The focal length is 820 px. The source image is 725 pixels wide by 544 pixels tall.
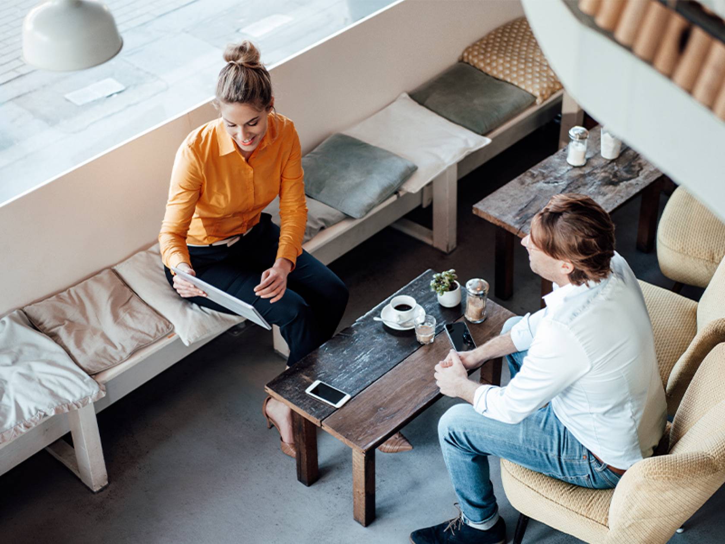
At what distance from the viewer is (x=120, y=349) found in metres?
2.95

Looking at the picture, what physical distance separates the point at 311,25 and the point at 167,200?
1220 mm

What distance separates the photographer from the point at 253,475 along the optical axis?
3043 millimetres

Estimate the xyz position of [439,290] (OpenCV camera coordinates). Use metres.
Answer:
(0.28, 0.07, 2.97)

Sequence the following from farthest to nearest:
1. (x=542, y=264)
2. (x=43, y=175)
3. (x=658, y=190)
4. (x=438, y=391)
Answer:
(x=658, y=190), (x=43, y=175), (x=438, y=391), (x=542, y=264)

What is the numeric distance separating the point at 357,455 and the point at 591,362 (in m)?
0.90

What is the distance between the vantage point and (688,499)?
78.7 inches

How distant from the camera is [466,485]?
251cm

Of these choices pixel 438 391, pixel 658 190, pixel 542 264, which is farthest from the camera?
pixel 658 190

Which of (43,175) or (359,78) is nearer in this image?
(43,175)

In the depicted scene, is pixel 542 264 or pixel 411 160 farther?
pixel 411 160

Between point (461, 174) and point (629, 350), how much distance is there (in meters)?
2.47

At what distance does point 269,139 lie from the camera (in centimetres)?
294

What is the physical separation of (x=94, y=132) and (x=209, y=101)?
488 mm

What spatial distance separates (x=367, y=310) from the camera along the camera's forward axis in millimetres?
3734

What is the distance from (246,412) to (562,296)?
165 centimetres

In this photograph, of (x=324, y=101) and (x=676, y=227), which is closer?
(x=676, y=227)

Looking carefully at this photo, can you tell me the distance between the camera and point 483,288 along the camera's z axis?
2898mm

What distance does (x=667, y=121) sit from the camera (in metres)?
0.53

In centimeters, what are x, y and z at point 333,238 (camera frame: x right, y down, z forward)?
(-13, -15, 369)

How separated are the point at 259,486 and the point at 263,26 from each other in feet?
7.30

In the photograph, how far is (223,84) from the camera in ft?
8.61

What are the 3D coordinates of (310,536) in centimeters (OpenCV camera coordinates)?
(-18, 91, 280)
